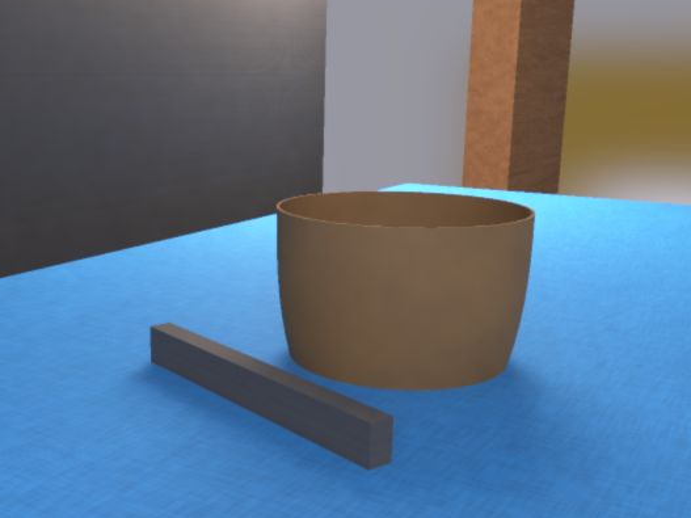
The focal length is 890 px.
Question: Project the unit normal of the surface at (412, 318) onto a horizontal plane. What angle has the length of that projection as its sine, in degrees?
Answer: About 85 deg.

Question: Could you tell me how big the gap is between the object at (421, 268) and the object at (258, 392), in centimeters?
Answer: About 4 cm.

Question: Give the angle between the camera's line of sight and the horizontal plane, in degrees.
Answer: About 12 deg.

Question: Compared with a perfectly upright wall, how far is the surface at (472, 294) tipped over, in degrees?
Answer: About 3 deg.

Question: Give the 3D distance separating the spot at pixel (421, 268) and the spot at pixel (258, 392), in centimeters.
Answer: About 10 cm.

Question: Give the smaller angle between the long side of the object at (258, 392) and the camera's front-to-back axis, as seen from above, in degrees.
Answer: About 43 deg.

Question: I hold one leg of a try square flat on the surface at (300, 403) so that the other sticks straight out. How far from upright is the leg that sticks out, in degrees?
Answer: About 90 deg.

